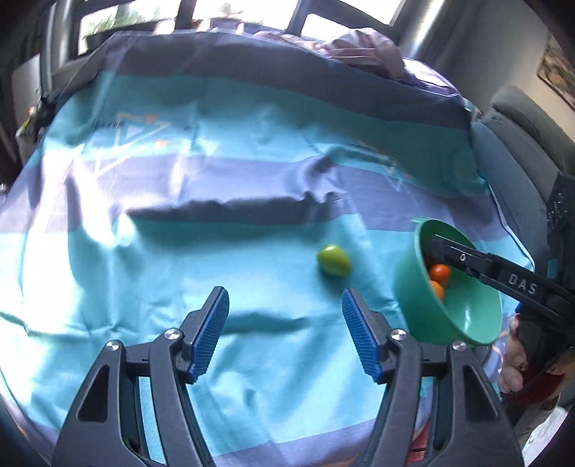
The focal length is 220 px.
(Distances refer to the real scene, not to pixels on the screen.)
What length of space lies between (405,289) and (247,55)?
1.870 feet

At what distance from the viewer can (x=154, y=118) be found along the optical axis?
1.144 feet

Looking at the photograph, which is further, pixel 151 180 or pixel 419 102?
pixel 419 102

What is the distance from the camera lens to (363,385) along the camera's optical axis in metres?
0.17

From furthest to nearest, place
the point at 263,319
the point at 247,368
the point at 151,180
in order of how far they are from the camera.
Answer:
1. the point at 151,180
2. the point at 263,319
3. the point at 247,368

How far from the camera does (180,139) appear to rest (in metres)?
0.34

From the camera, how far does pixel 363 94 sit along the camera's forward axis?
0.50 m

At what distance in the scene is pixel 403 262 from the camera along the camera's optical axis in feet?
0.83

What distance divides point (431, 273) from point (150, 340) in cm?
36.0

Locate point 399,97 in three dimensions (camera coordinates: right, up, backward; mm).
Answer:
(320, 395, -484)

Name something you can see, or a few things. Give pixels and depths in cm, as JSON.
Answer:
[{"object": "striped bedsheet", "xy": [215, 179], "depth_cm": 29.7}, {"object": "green bowl", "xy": [420, 298], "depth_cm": 19.9}, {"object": "single green fruit", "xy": [334, 260], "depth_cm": 24.3}]

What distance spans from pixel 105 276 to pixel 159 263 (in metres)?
0.06

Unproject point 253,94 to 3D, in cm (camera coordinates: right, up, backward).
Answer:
(-7.9, 32.3, -42.7)

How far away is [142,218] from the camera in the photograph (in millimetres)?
205

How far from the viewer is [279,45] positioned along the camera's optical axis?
40.6 cm

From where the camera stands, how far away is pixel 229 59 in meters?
0.38

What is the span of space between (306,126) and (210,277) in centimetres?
42.4

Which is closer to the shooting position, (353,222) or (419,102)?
(353,222)
